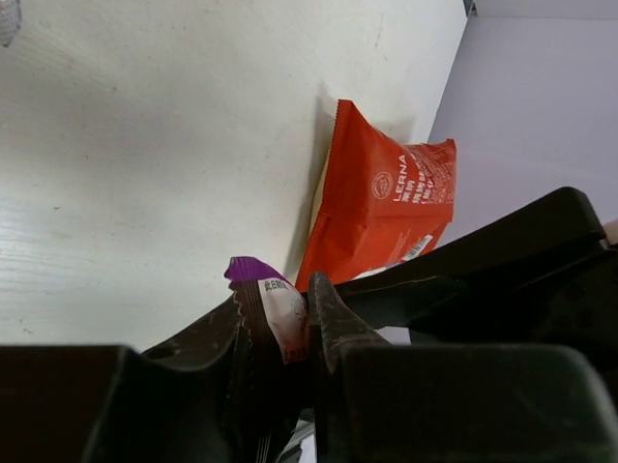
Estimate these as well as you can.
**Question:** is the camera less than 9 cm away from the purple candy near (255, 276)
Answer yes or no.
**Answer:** No.

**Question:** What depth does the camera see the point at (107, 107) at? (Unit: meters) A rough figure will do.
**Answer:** Roughly 0.21 m.

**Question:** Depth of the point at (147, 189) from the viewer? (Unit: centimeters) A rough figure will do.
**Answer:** It's roughly 25 cm from the lens.

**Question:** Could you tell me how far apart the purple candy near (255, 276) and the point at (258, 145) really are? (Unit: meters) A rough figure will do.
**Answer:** Somewhere around 0.23 m.

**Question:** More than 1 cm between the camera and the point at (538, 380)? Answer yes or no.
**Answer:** Yes.

